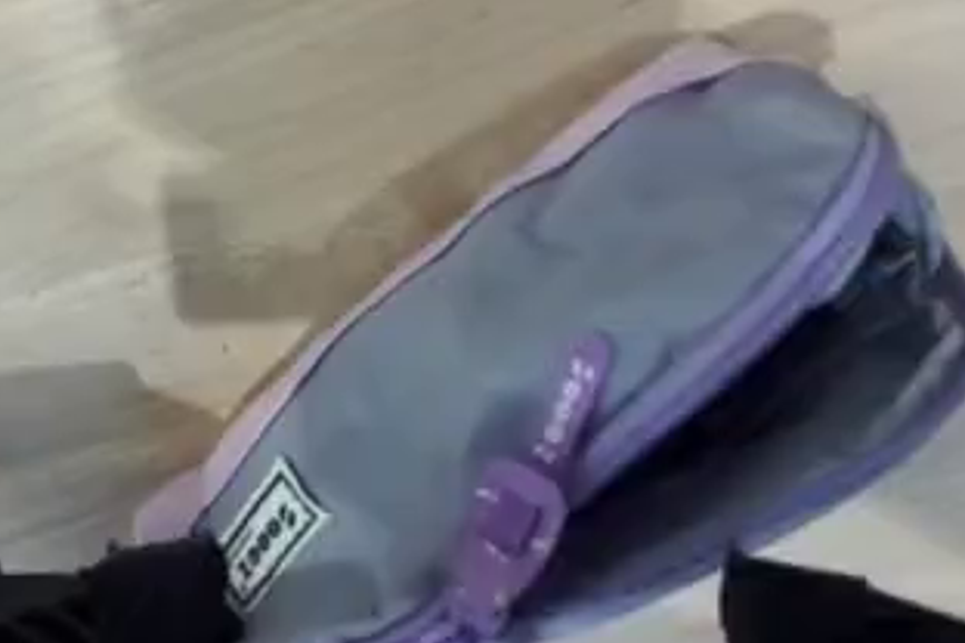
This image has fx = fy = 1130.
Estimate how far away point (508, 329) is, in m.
0.234
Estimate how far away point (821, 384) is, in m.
0.227
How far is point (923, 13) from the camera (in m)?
0.265
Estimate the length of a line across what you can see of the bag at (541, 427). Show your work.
Physical span: about 17.7 cm
Endpoints: (244, 637), (904, 172)
Span in pixels = sqrt((904 - 244)^2 + (637 - 172)^2) = 807 px
